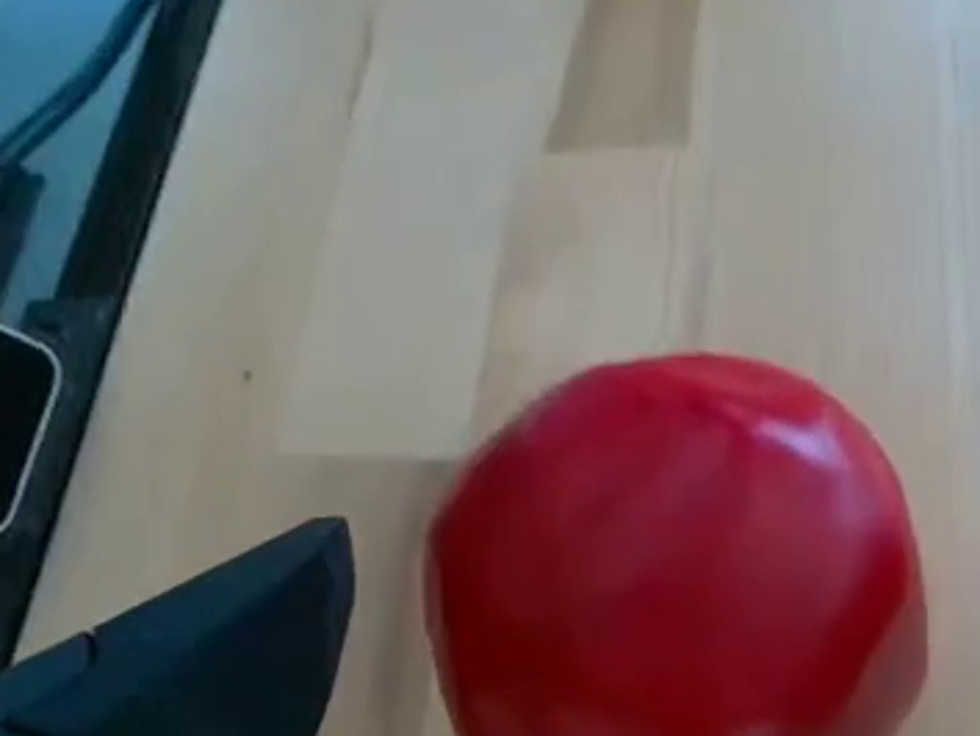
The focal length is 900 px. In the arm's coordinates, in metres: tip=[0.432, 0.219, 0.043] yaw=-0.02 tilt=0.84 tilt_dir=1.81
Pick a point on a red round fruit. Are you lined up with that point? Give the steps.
Red round fruit: at (676, 601)
Going straight down, the gripper lands at: (695, 550)
Gap right in the picture ≈ -0.001 m
Gap up in the picture ≈ -0.007 m
Picture right, in the arm's axes = (cos(yaw), sin(yaw)) = (cos(-0.02), sin(-0.02)) = (1.000, -0.020)
Picture up, in the arm's axes = (-sin(yaw), cos(yaw)) = (0.020, 1.000)
Move = gap right × picture right + gap up × picture up = -0.001 × (1.000, -0.020) + (-0.007) × (0.020, 1.000) = (-0.001, -0.007) m
New position = tip + move = (0.432, 0.219) + (-0.001, -0.007) = (0.431, 0.212) m
Distance to move = √((-0.001)² + (-0.007)²) = 0.007 m
Lined up (within 0.02 m)? 0.007 < 0.02, so yes
